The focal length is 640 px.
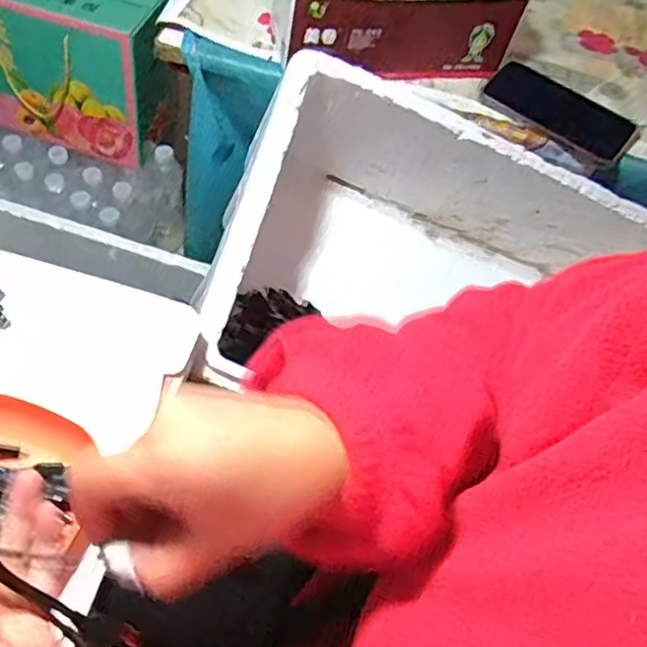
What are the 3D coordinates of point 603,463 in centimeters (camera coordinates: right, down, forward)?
(10.4, 5.4, 26.1)

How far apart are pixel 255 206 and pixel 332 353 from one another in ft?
1.116

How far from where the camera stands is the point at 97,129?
98.6 cm

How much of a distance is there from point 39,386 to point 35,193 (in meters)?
0.601

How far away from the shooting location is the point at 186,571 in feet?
0.859

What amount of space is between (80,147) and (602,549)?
3.302 ft

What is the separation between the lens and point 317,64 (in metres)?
0.643

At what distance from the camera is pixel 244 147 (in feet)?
2.786

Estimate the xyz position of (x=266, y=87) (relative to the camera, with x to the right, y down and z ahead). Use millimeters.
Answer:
(-75, -279, 769)

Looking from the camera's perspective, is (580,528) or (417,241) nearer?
(580,528)

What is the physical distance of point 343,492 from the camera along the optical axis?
0.925 feet

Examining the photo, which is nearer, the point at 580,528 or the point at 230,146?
the point at 580,528

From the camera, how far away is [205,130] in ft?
2.729

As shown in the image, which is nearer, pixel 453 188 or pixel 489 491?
pixel 489 491

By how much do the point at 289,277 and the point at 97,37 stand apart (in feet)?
1.465

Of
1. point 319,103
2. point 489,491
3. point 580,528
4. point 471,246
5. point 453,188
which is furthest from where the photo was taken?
point 471,246

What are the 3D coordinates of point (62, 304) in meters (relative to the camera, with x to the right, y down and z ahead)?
(-0.233, -0.016, 0.536)

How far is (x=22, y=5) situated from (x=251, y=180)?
50.2 cm

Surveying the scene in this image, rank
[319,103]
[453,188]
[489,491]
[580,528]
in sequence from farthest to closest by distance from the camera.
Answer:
[453,188] > [319,103] > [489,491] > [580,528]

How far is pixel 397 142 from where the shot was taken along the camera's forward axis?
0.730 metres

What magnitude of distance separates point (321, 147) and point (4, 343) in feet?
1.436

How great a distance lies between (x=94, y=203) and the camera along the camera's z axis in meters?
0.991

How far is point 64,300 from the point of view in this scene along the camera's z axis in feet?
1.766
